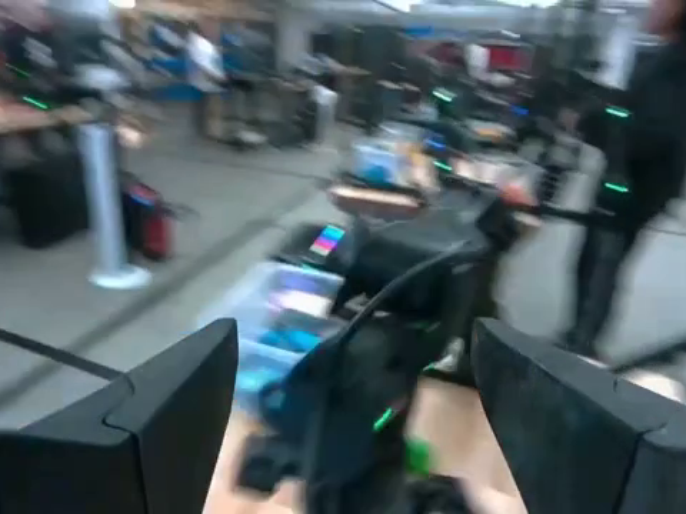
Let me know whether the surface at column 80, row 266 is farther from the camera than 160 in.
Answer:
nope
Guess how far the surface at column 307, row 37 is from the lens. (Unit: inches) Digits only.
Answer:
211.4
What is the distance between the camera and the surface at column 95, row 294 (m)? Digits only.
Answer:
2.673
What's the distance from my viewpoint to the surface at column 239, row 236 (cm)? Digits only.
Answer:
368.0
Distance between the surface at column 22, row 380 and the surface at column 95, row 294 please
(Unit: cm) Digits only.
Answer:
80.4
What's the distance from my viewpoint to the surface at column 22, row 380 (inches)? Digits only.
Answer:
76.3
